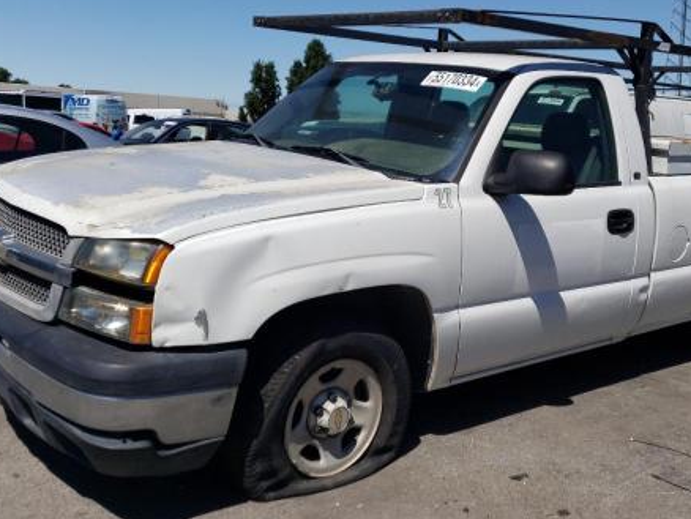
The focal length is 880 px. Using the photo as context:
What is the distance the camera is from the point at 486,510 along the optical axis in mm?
3597

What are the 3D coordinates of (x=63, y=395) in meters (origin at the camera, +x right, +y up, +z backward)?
(-0.96, -0.46, -3.05)

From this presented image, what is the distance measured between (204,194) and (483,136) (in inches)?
53.7

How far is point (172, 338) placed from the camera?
120 inches

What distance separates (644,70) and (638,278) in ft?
4.06

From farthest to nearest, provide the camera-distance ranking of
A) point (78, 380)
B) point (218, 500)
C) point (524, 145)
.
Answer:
point (524, 145) > point (218, 500) > point (78, 380)

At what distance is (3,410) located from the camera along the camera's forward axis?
4424mm

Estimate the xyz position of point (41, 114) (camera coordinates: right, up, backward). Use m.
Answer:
(-2.64, 1.26, -7.72)

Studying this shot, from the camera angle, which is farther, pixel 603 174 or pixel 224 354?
pixel 603 174

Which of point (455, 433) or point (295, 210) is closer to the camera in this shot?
point (295, 210)

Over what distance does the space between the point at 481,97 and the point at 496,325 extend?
1089mm

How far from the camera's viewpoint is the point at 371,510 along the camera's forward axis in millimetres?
3560

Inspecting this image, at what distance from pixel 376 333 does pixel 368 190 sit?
0.60 meters

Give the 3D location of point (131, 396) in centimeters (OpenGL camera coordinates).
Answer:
(-72, -46, -298)

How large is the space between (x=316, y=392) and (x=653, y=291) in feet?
7.44

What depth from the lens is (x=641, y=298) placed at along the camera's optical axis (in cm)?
477

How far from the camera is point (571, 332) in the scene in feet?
14.6

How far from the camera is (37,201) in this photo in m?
3.49

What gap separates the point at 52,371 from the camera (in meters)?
3.08

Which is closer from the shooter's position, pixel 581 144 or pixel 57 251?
pixel 57 251

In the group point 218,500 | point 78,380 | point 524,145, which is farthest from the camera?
point 524,145

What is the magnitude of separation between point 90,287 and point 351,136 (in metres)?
1.74

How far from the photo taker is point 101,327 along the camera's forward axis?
3071 millimetres
